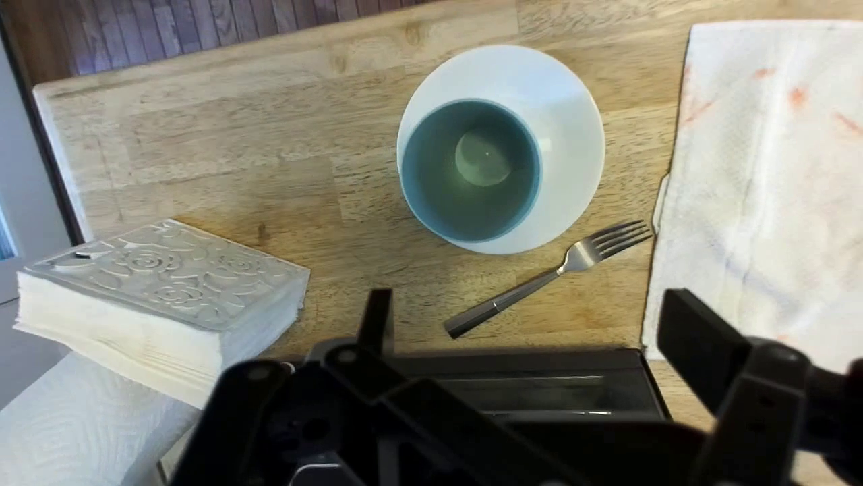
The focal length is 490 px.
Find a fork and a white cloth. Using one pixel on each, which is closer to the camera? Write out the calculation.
Fork: pixel (513, 297), depth ~ 46.1 cm
White cloth: pixel (755, 202), depth ~ 40.2 cm
Compare the depths: 40.2 < 46.1
Closer to the camera: white cloth
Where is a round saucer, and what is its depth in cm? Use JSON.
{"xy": [572, 148], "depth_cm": 41.2}
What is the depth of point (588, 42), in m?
0.394
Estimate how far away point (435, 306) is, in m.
0.477
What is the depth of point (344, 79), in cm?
43.4
